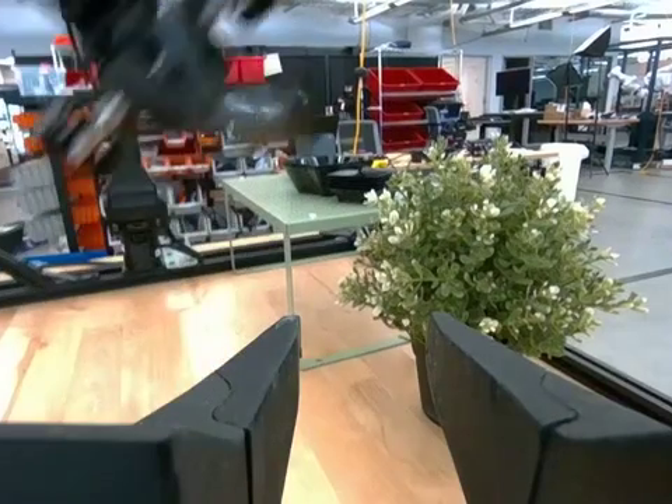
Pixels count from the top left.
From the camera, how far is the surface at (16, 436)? About 3.4 centimeters.
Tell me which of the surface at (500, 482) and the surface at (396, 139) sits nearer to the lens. The surface at (500, 482).
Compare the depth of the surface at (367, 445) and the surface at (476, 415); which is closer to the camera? The surface at (476, 415).
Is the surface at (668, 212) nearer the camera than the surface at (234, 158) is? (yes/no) No.
